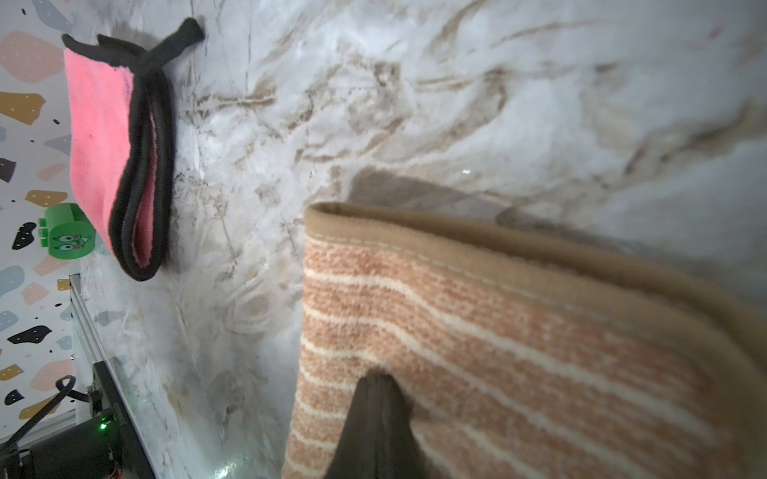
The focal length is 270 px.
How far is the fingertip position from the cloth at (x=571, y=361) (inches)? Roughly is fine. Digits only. 2
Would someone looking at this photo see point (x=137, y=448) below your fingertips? yes
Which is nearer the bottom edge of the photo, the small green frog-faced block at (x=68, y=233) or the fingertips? the fingertips
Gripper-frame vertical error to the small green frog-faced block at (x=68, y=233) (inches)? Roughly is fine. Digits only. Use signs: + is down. 2
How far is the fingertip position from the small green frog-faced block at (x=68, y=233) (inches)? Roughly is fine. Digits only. 17
